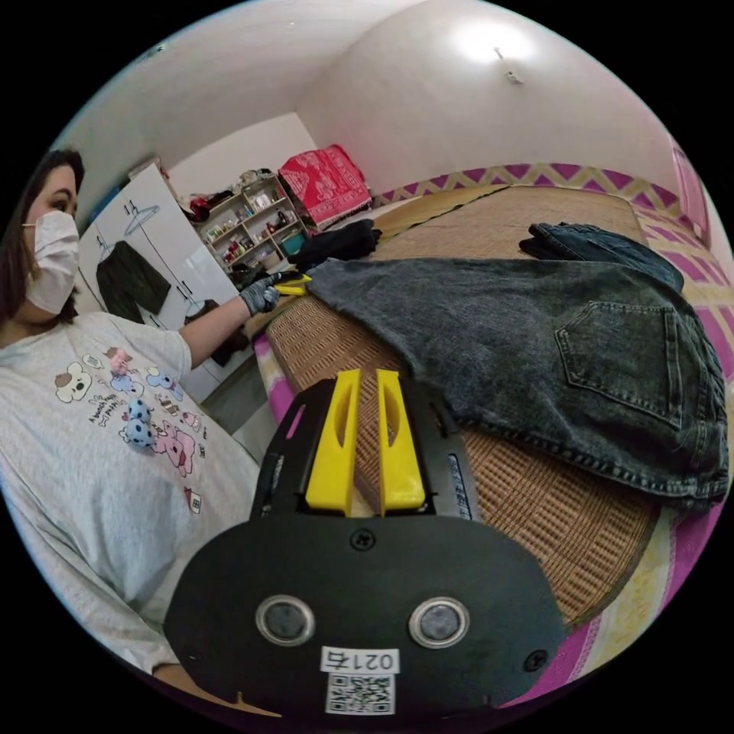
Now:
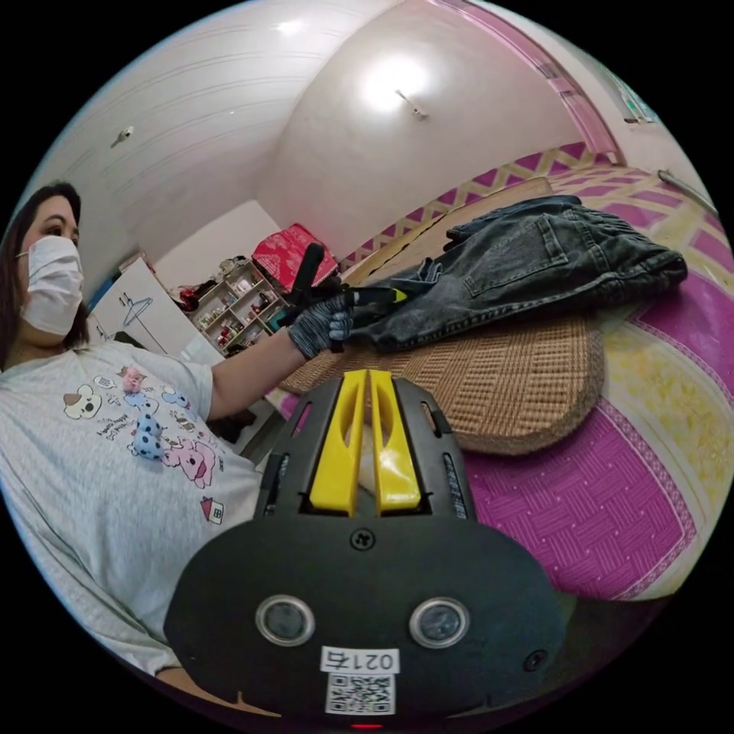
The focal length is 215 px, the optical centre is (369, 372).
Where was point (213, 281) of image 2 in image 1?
[230, 192]
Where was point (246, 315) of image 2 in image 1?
[259, 233]
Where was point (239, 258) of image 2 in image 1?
[264, 171]
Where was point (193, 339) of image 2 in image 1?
[197, 249]
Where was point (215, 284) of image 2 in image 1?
[231, 195]
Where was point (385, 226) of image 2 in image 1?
[436, 174]
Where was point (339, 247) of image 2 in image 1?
[379, 180]
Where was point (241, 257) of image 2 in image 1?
[266, 170]
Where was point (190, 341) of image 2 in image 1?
[195, 251]
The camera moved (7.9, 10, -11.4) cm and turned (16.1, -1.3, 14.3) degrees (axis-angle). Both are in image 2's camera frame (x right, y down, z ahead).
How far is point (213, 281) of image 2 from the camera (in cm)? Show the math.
Same point in image 1: (230, 192)
Lens distortion: too large to triangulate
Estimated depth ≈ 238.1 cm
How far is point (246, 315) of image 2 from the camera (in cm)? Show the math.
Same point in image 1: (259, 233)
Lens distortion: too large to triangulate
Estimated depth ≈ 277.6 cm
